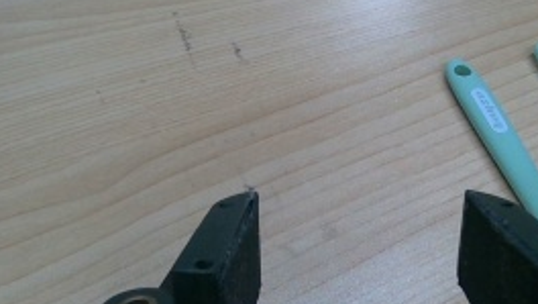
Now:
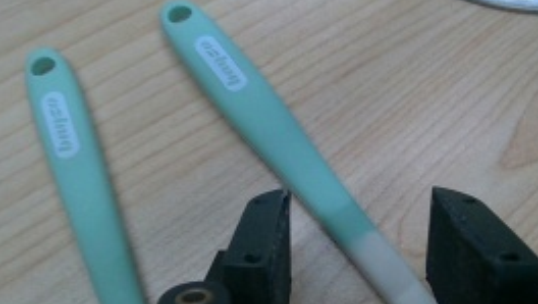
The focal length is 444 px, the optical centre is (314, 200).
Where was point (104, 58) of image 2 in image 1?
[492, 73]
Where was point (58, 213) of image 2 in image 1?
[486, 170]
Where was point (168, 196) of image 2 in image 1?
out of view
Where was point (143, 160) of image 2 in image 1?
out of view
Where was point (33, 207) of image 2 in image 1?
[467, 163]
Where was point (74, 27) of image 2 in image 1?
[464, 49]
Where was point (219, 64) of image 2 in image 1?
out of view
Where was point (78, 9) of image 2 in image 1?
[464, 38]
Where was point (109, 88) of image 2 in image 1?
[501, 93]
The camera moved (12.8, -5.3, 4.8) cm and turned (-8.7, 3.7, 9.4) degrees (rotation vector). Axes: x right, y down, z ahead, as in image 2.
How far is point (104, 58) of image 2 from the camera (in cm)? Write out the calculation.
Match in image 1: (492, 73)
Lens distortion: small
Without the rotation = (492, 73) rotated by (8.7, -3.7, -9.4) degrees = (440, -27)
Shift in x = 440 - 104 = 336 px
Pixels from centre = 440 - 314 = 126 px
Depth = (focal length * move right - pixels from centre * move ahead) / shift = (444 * 12.8 - 126 * 4.8) / 336 = (5683.2 - 604.8) / 336 = 5078.4 / 336 = 15.1 cm
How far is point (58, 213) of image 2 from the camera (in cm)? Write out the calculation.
Match in image 1: (486, 170)
Lens distortion: small
Without the rotation = (486, 170) rotated by (8.7, -3.7, -9.4) degrees = (445, 77)
Shift in x = 445 - 58 = 387 px
Pixels from centre = 445 - 314 = 131 px
Depth = (focal length * move right - pixels from centre * move ahead) / shift = (444 * 12.8 - 131 * 4.8) / 387 = (5683.2 - 628.8) / 387 = 5054.4 / 387 = 13.1 cm
